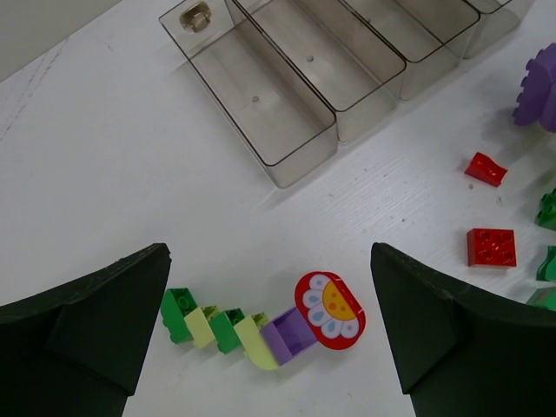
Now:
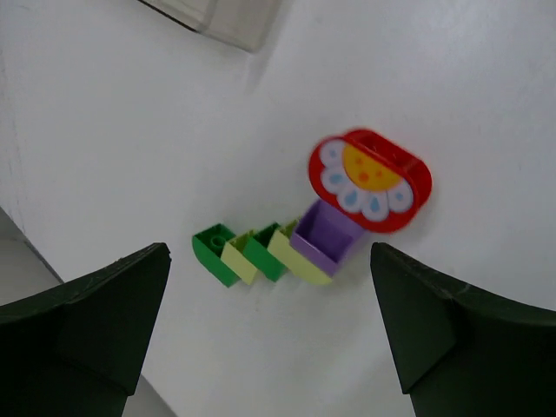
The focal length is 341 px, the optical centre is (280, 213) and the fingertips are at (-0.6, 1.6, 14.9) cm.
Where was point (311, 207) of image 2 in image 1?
[289, 310]
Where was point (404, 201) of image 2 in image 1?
[351, 332]
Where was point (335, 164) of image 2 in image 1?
[318, 290]
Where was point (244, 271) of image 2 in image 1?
[201, 335]
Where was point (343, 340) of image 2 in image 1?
out of view
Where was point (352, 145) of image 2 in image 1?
[333, 283]
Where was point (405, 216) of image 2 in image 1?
[349, 342]
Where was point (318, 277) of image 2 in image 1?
[266, 363]
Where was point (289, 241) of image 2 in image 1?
[258, 327]
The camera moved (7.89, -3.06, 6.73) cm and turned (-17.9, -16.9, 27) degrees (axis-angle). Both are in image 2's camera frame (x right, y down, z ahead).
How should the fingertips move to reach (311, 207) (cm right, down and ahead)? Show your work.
Match in image 1: (289, 310)
Lens distortion: small
Corrected for the turn = (289, 310) rotated by (17.9, 16.9, -27) degrees = (409, 168)
Disparity in x = 409 - 311 = 98 px
Pixels from centre = 409 - 280 = 129 px
Depth = (focal length · move right - pixels from centre · move ahead) / disparity = (341 · 7.89 - 129 · 6.73) / 98 = (2690.49 - 868.17) / 98 = 1822.32 / 98 = 18.6 cm
Right of the camera = (x - centre x) · depth / focal length = (311 - 280) · 18.6 / 341 = 1.7 cm
Down from the camera = (y - centre y) · depth / focal length = (207 - 213) · 18.6 / 341 = -0.3 cm
From the fingertips = (right, down, depth) - fingertips = (1.7, -0.3, 18.6) - (-0.6, 1.6, 14.9) = (2.3, -1.9, 3.7) cm
Is that point where the fingertips would close? no
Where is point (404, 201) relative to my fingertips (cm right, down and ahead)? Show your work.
Match in image 1: (351, 332)
Lens distortion: small
Corrected for the turn = (351, 332) rotated by (17.9, 16.9, -27) degrees = (485, 159)
Disparity in x = 485 - 404 = 81 px
Pixels from centre = 485 - 280 = 205 px
Depth = (focal length · move right - pixels from centre · move ahead) / disparity = (341 · 7.89 - 205 · 6.73) / 81 = (2690.49 - 1379.65) / 81 = 1310.84 / 81 = 16.2 cm
Right of the camera = (x - centre x) · depth / focal length = (404 - 280) · 16.2 / 341 = 5.9 cm
Down from the camera = (y - centre y) · depth / focal length = (201 - 213) · 16.2 / 341 = -0.6 cm
From the fingertips = (right, down, depth) - fingertips = (5.9, -0.6, 16.2) - (-0.6, 1.6, 14.9) = (6.5, -2.2, 1.3) cm
Is that point where the fingertips would close? no
